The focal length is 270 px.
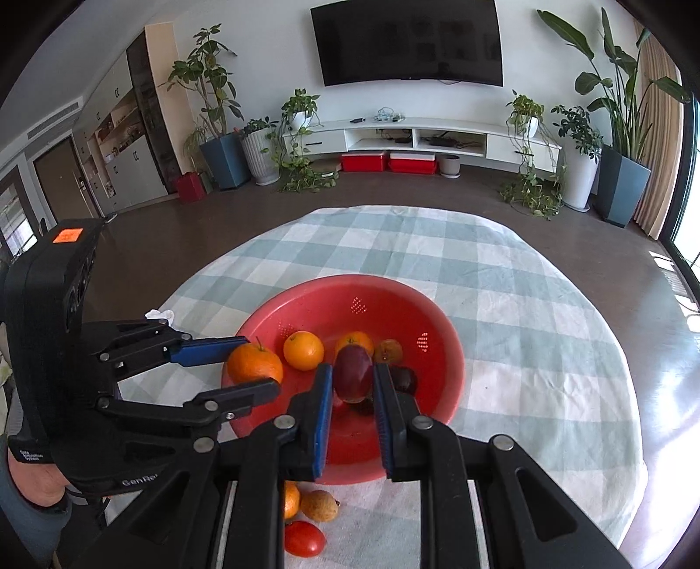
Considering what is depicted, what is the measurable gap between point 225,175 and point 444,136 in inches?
76.99

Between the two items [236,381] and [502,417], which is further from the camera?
[502,417]

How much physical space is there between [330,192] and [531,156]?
1417 mm

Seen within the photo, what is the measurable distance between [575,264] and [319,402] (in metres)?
1.471

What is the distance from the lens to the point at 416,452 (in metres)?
0.072

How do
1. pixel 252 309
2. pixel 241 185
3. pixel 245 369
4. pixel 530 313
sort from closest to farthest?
pixel 245 369
pixel 530 313
pixel 252 309
pixel 241 185

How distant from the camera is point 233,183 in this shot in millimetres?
2177

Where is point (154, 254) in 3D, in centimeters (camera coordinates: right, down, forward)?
(-156.7, -39.8, 168.9)

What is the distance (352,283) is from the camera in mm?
271

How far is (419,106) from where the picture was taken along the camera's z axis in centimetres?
158.5

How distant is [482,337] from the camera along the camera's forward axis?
264 mm

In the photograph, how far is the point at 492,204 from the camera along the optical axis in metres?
1.424

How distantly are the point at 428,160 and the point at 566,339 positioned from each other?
6.118 ft

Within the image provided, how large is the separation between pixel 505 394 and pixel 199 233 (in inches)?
81.70

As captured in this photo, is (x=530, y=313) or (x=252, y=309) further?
(x=252, y=309)

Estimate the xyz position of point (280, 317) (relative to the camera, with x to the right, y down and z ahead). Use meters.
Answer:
(-0.070, 0.013, 0.262)

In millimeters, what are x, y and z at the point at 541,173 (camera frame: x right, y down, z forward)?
(1313, -904, 1342)

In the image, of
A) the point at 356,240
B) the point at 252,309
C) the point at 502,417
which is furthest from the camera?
the point at 356,240

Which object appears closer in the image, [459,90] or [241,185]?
[459,90]

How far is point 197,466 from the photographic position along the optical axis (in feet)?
0.187

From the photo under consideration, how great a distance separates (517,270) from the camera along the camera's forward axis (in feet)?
1.076

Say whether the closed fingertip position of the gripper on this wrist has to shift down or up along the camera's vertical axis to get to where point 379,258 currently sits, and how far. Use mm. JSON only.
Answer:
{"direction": "up", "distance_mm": 102}

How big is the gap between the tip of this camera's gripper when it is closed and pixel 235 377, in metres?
0.084

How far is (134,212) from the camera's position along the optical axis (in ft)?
9.345

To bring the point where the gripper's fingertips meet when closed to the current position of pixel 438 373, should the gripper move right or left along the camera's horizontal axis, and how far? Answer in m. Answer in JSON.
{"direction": "right", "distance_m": 0.068}

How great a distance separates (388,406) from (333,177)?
2.063 m

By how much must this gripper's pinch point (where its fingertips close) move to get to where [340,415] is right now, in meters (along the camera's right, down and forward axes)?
(-0.010, 0.062, 0.095)
